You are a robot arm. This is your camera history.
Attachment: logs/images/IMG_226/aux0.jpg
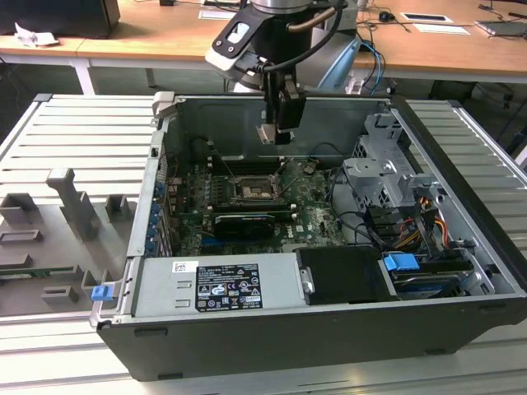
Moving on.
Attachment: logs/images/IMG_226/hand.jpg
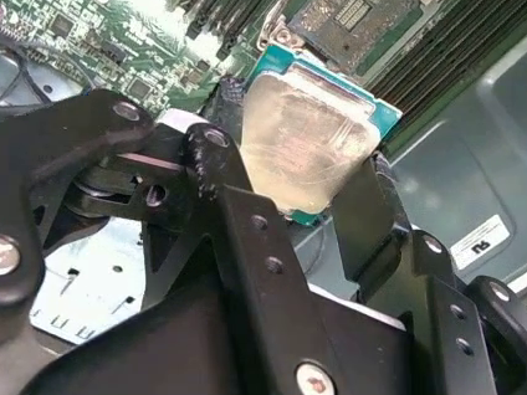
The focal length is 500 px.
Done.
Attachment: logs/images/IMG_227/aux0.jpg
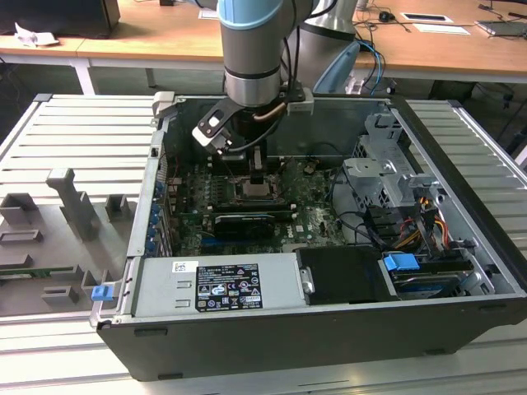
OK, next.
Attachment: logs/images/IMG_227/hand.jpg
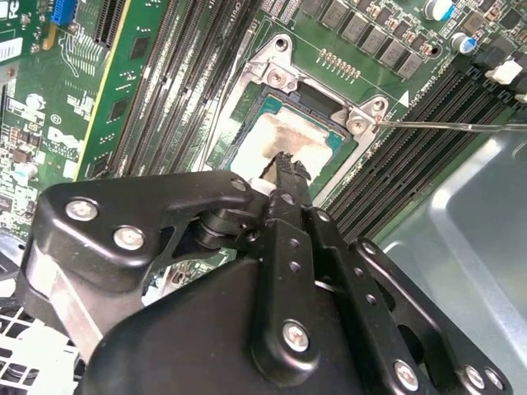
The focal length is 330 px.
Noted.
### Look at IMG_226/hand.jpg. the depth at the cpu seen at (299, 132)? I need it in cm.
~14 cm

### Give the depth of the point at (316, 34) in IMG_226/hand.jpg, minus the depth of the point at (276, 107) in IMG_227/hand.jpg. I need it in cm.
13 cm

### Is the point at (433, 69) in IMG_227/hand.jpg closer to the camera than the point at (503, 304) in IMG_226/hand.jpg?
no

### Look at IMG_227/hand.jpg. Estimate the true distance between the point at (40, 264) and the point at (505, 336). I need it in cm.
~16 cm

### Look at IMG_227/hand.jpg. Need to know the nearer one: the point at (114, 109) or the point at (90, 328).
the point at (90, 328)

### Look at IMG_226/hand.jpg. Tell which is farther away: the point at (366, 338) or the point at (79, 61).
the point at (79, 61)

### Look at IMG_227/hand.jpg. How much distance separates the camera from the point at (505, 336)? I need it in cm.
~13 cm

